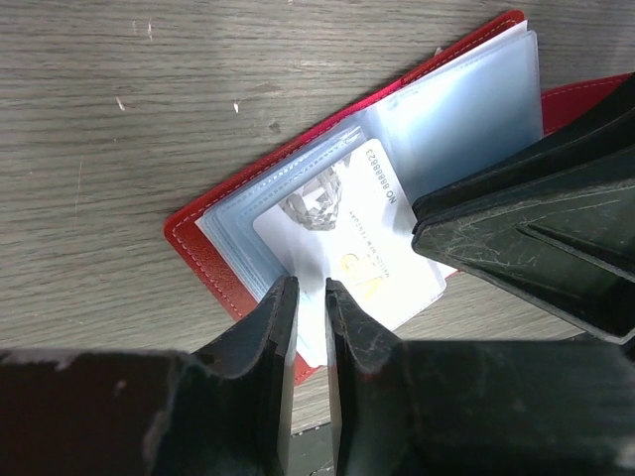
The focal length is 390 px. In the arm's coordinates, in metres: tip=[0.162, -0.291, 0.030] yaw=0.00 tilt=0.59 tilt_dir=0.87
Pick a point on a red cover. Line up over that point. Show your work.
Red cover: at (566, 103)
Going straight down, the gripper lands at: (305, 281)
Offset right in the picture ≈ 0.125 m
Offset up in the picture ≈ 0.063 m
Picture right, in the arm's axes = (cos(yaw), sin(yaw)) = (cos(0.00), sin(0.00)) = (1.000, 0.000)
Picture up, in the arm's axes = (-sin(yaw), cos(yaw)) = (0.000, 1.000)
Move = offset right · picture right + offset up · picture up = 0.125 · (1.000, 0.000) + 0.063 · (0.000, 1.000) = (0.125, 0.063) m
New position = tip + move = (0.162, -0.291) + (0.125, 0.063) = (0.287, -0.228) m
Length of the move = √(0.125² + 0.063²) = 0.140 m
Lined up already (within 0.02 m)? 0.140 ≥ 0.02, so no
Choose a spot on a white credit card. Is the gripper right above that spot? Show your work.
White credit card: at (342, 228)
Going straight down, the gripper lands at: (305, 281)
Offset right in the picture ≈ 0.014 m
Offset up in the picture ≈ 0.022 m
Picture right, in the arm's axes = (cos(yaw), sin(yaw)) = (cos(0.00), sin(0.00)) = (1.000, 0.000)
Picture up, in the arm's axes = (-sin(yaw), cos(yaw)) = (0.000, 1.000)
Move = offset right · picture right + offset up · picture up = 0.014 · (1.000, 0.000) + 0.022 · (0.000, 1.000) = (0.014, 0.022) m
New position = tip + move = (0.162, -0.291) + (0.014, 0.022) = (0.176, -0.269) m
Length of the move = √(0.014² + 0.022²) = 0.026 m
Lined up (within 0.02 m)? 0.026 ≥ 0.02, so no
